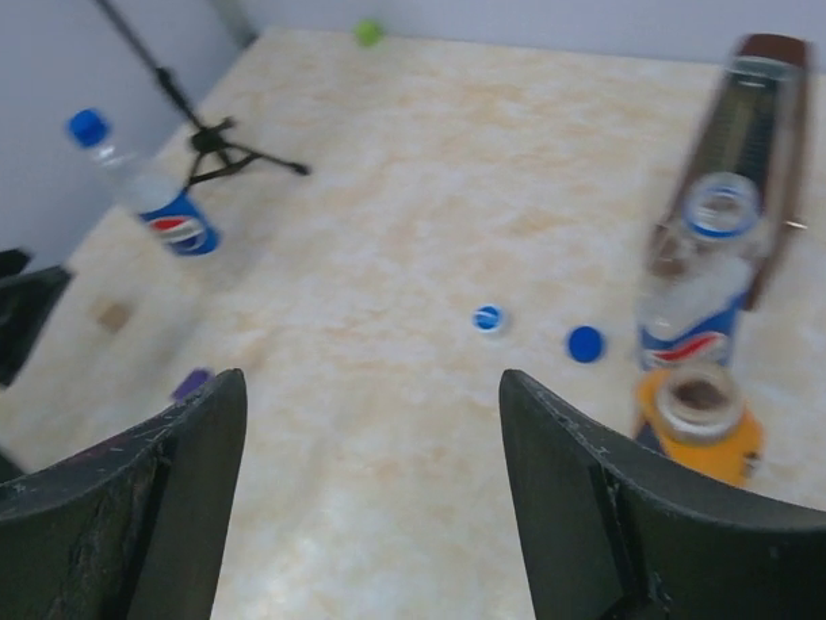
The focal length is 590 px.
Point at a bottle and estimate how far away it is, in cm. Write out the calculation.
Location: (146, 192)
Endpoints: (69, 121), (212, 249)
Size in the image = √((212 − 69)² + (249 − 121)²) = 192 px
Physical size ≈ 17.2 cm
Depth = focal length × physical size ÷ size in the image = 590 × 17.2 ÷ 192 = 52.9 cm
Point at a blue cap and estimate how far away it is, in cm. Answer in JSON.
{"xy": [87, 126], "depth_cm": 47.7}
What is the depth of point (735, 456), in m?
0.259
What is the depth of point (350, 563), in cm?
46.0
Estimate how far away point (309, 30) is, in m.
0.882
